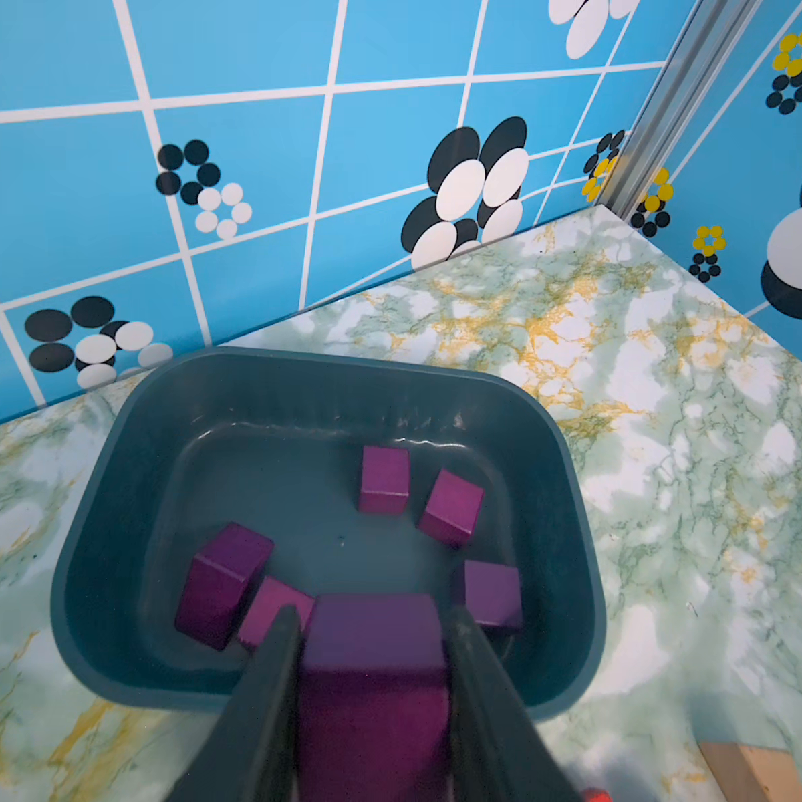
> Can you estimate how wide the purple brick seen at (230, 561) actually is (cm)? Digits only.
3.1
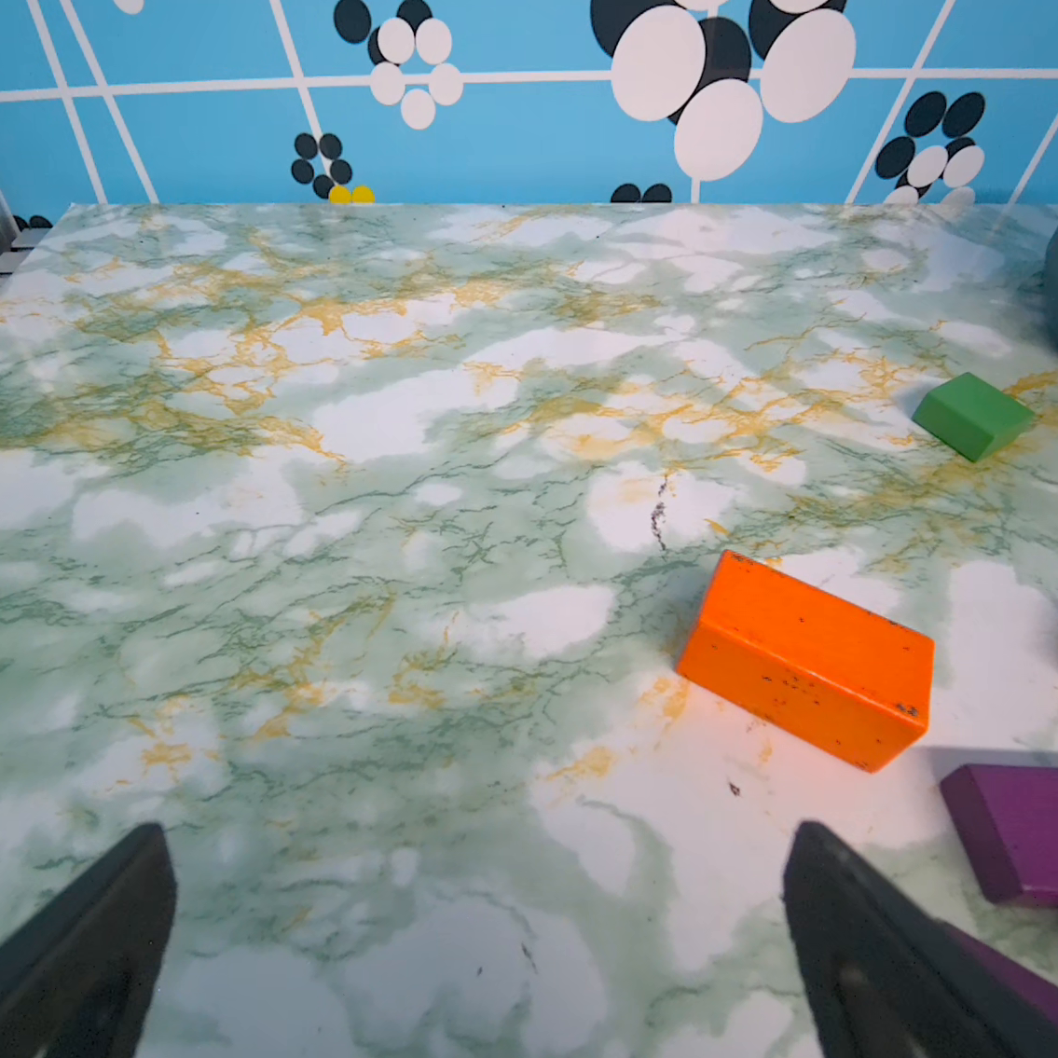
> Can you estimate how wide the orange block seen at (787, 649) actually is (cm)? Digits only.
3.8
